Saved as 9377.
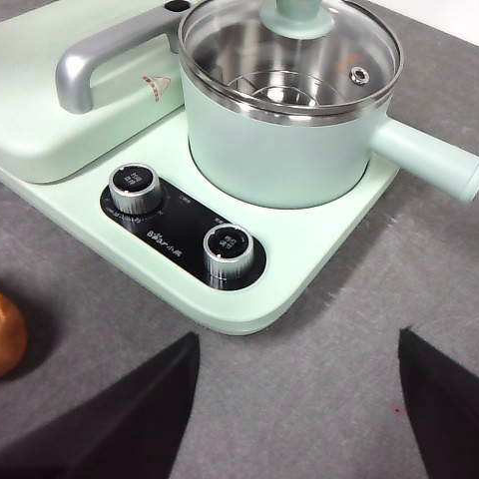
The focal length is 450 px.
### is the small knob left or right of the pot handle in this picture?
left

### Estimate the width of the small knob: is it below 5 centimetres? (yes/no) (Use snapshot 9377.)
Yes

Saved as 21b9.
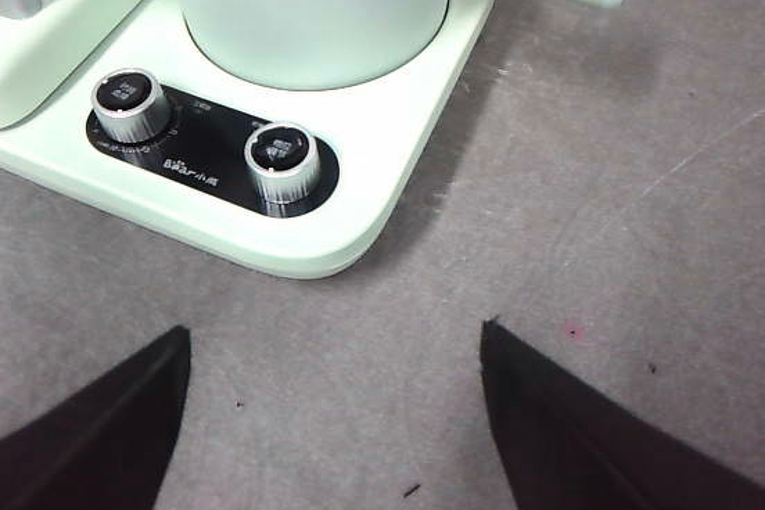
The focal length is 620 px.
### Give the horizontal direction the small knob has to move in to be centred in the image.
right

